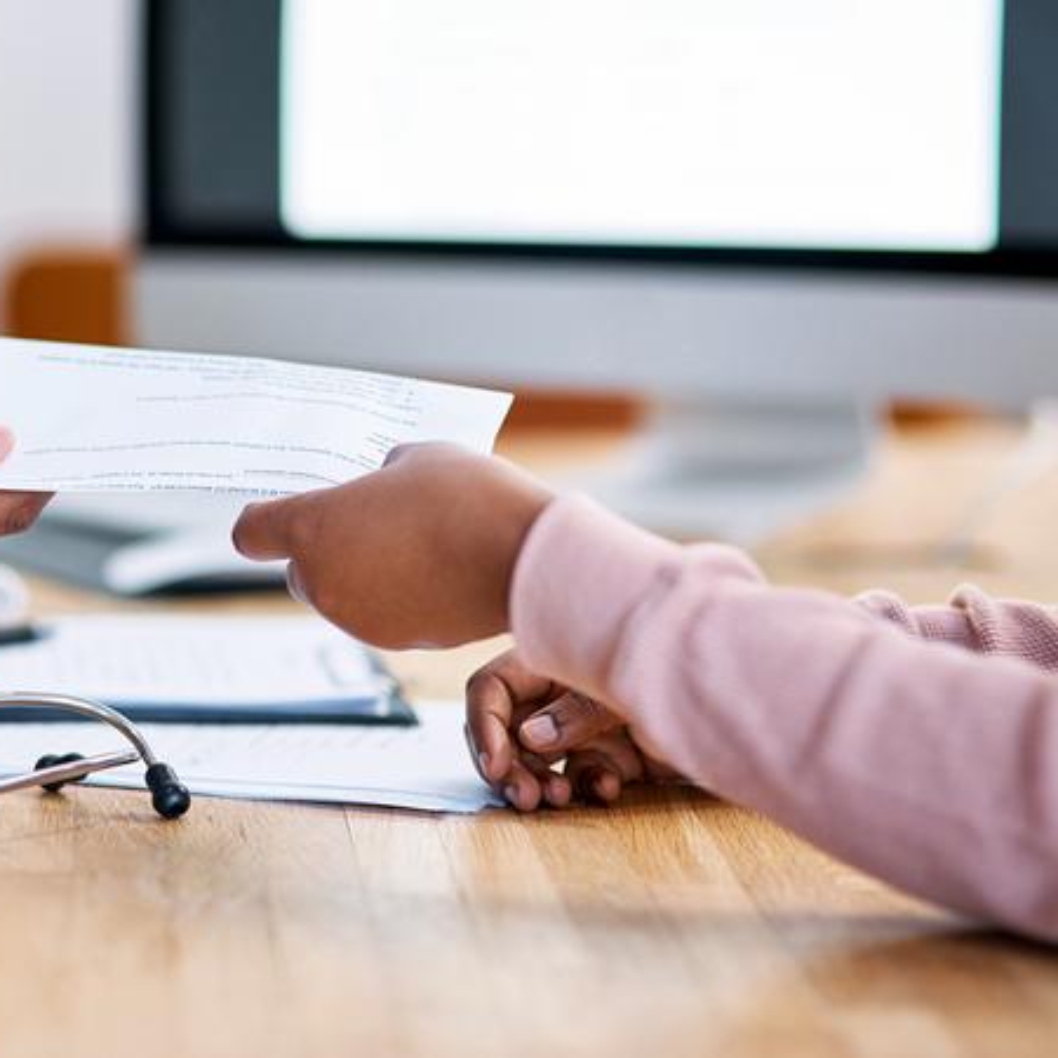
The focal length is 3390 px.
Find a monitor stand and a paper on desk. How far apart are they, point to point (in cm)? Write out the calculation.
Monitor stand: at (739, 466), depth ≈ 188.7 cm
Paper on desk: at (191, 753), depth ≈ 122.9 cm
Offset in the image plane ≈ 33.9 cm
Depth offset = 188.7 - 122.9 = 65.8 cm
Straight-line distance = √(offset in the image plane² + depth offset²) = √(33.9² + 65.8²) = 74.0 cm
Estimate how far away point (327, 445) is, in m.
1.162
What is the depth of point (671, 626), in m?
1.043
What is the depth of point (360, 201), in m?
1.856
